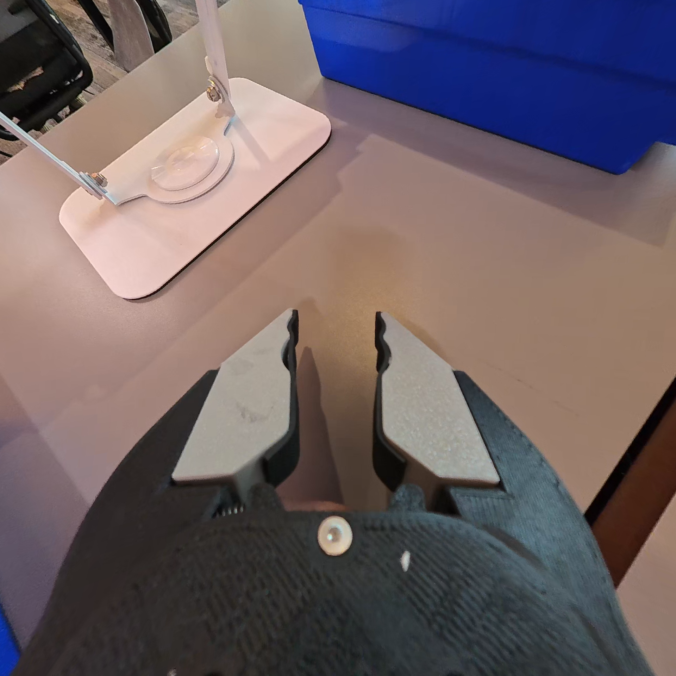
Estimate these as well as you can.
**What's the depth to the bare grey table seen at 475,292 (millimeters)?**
Looks like 168mm.

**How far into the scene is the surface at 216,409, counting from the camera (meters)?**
I'd say 0.079m.

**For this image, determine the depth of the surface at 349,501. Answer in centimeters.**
Estimated at 14.0cm.

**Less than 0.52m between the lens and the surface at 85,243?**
yes

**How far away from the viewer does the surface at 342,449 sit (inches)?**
Around 5.9in.

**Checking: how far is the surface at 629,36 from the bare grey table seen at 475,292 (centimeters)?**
I'd say 13.0cm.

